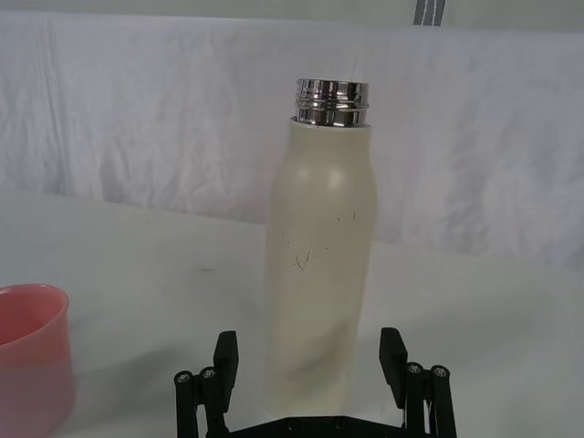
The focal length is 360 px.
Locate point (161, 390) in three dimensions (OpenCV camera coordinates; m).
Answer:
(-0.104, 0.127, 0.274)

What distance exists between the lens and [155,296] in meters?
0.389

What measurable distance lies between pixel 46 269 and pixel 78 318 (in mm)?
125

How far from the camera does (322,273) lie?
0.197 meters

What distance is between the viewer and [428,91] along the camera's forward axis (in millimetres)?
517

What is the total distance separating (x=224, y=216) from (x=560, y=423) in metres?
0.536

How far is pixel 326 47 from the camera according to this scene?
0.525 metres

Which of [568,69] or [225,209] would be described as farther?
[225,209]

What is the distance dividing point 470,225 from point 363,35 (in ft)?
1.094

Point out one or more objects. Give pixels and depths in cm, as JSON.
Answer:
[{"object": "cup lid", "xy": [30, 352], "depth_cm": 20.5}, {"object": "thermos", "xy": [319, 260], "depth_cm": 19.4}]

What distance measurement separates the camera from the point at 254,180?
62.2 centimetres

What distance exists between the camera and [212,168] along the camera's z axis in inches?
24.82

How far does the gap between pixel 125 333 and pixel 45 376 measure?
111 millimetres

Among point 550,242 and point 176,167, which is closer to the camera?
point 550,242

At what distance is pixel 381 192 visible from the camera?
22.90 inches

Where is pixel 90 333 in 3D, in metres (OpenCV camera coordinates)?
(-0.189, 0.100, 0.328)

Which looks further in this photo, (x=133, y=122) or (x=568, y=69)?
(x=133, y=122)

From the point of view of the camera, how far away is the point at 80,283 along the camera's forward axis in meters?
0.404
